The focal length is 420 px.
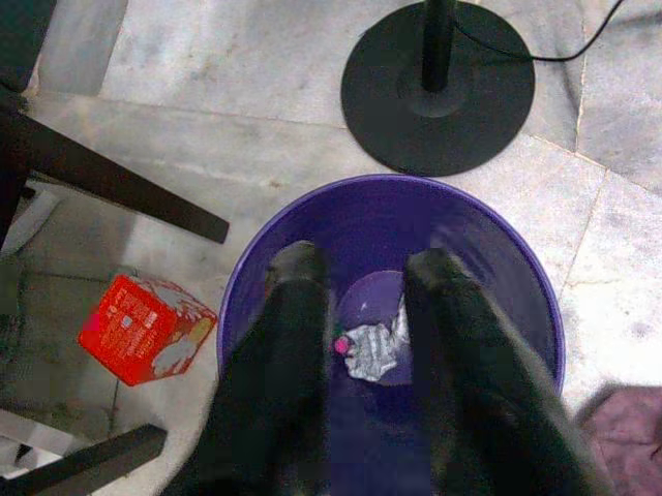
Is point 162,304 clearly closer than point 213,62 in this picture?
Yes

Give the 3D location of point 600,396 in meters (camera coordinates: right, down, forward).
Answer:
(0.346, 0.192, 0.536)

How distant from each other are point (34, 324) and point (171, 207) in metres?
0.394

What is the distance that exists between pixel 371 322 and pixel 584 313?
0.282m

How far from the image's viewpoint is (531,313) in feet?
1.114

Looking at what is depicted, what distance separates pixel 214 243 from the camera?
668 mm

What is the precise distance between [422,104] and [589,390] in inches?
17.56

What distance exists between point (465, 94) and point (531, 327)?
390 millimetres

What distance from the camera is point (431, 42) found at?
51.7 cm

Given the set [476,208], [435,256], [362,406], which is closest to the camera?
[435,256]

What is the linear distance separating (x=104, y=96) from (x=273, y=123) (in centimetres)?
32.7

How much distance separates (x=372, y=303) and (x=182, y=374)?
31.1cm

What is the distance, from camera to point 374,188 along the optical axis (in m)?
0.364

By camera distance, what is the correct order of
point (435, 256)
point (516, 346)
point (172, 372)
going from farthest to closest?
point (172, 372) > point (435, 256) > point (516, 346)

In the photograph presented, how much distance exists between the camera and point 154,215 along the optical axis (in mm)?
487

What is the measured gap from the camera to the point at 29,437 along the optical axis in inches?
20.44

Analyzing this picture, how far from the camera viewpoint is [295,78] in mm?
685

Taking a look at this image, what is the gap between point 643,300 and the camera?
0.546 m

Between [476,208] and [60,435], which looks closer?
[476,208]

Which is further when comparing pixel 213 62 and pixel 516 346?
pixel 213 62

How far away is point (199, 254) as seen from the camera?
0.669m

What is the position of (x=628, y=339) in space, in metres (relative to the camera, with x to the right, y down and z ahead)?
(0.386, 0.121, 0.541)

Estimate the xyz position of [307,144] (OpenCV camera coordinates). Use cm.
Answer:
(-3.5, -16.1, 66.4)
